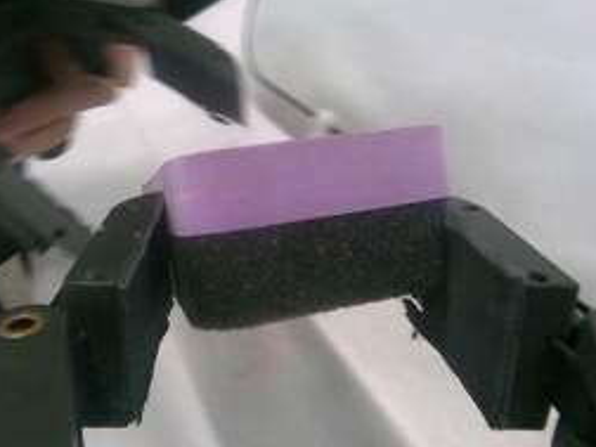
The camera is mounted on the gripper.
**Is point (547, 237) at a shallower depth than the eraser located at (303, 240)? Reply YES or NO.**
NO

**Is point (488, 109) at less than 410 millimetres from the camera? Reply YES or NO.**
YES

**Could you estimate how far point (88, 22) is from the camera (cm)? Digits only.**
16.1

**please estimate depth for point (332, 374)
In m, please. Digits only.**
0.203

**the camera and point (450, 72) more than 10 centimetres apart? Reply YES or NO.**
YES

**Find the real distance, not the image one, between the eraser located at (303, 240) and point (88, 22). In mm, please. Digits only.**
123

